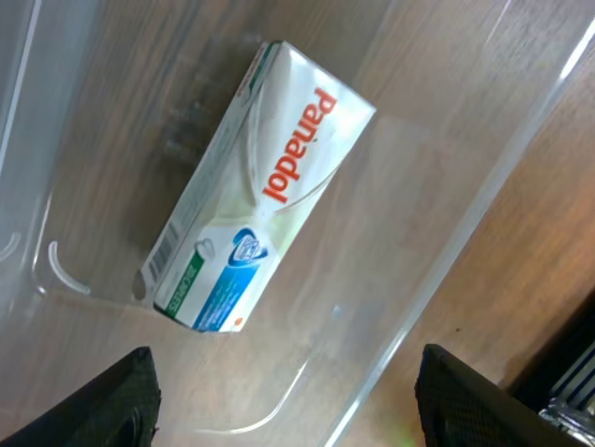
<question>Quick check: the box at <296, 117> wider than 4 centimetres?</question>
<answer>yes</answer>
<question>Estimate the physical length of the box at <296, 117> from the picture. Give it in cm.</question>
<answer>11.9</answer>
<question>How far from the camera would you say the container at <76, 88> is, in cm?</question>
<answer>16.5</answer>
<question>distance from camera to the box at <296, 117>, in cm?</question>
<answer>15.7</answer>
